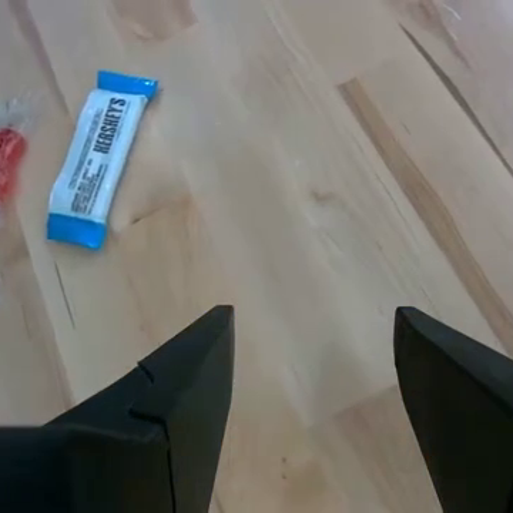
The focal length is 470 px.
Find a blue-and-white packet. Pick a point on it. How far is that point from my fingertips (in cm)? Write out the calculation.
Where the fingertips would meet: at (326, 332), depth: about 10.9 cm
Blue-and-white packet: at (99, 140), depth: about 23.4 cm
Ahead = object depth - fingertip depth = 23.4 - 10.9 = 12.5 cm
Right of the fingertips: about -10.2 cm
Down from the fingertips: about -7.5 cm
Straight-line distance = sqrt(ahead^2 + right^2 + down^2) = sqrt(12.5^2 + (-10.2)^2 + (-7.5)^2) = 17.8 cm
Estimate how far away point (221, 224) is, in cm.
22.1
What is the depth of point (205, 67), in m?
0.246
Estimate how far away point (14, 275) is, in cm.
23.5
